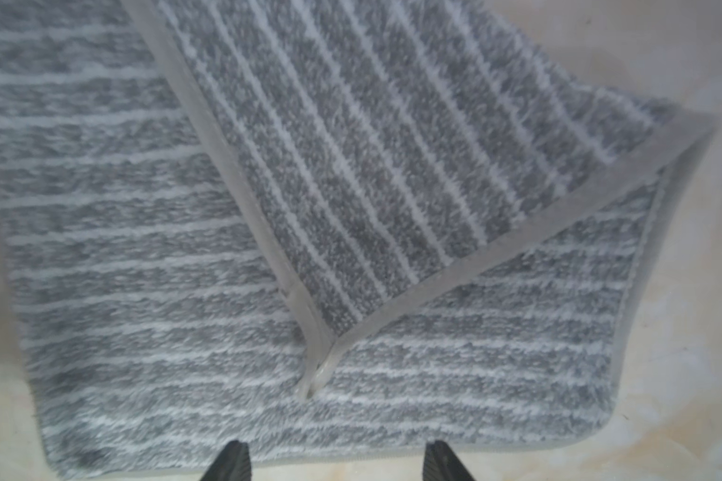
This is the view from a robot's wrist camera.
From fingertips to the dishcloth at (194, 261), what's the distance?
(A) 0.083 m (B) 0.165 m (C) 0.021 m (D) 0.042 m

A

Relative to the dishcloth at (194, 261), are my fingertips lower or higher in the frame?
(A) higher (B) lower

B

